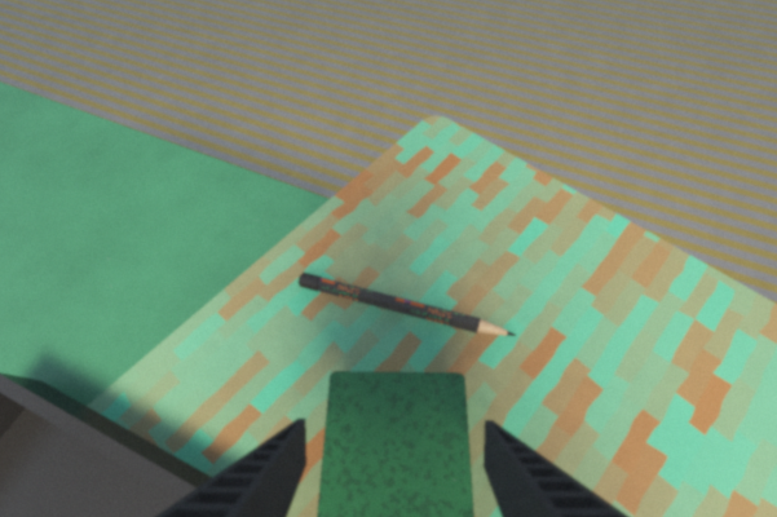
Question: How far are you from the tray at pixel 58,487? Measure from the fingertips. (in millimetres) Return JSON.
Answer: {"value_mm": 196}

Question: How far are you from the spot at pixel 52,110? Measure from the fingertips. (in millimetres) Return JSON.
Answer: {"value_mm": 429}

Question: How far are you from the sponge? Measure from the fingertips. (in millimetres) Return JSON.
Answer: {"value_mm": 35}

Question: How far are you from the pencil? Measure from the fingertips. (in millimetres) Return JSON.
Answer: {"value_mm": 99}

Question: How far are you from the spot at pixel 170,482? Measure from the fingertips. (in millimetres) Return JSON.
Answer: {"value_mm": 118}

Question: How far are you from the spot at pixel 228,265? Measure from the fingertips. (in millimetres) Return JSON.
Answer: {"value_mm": 180}

